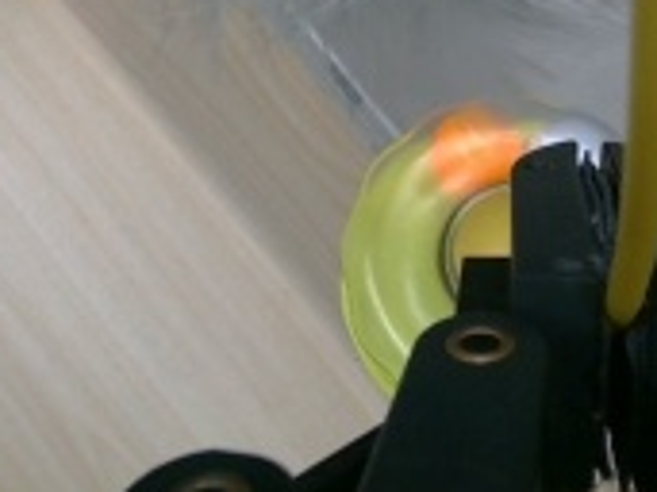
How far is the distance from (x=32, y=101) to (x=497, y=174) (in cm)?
42.1

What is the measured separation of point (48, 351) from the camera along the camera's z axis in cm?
51.9

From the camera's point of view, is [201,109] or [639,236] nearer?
[639,236]

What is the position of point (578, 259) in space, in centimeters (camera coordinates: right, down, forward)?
(2.6, 0.2, 8.4)

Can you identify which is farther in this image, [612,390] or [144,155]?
[144,155]

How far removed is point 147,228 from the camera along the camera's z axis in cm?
51.4

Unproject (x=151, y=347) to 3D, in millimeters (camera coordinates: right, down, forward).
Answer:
(-94, 55, 510)

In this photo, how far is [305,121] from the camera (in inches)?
19.80

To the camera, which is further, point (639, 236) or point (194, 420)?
point (194, 420)

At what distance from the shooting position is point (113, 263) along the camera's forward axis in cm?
51.6

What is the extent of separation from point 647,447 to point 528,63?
0.417m

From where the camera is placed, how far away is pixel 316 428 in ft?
1.621

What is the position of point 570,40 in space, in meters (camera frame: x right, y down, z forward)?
(0.140, -0.120, 0.464)

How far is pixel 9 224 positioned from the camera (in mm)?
526

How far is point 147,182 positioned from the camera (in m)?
0.515

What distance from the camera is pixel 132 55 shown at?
0.521 m

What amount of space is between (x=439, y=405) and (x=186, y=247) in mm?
450

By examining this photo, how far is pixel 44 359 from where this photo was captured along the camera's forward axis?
1.703 ft

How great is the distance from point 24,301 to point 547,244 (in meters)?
0.474

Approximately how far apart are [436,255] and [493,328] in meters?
0.089

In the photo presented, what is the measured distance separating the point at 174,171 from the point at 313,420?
164 millimetres
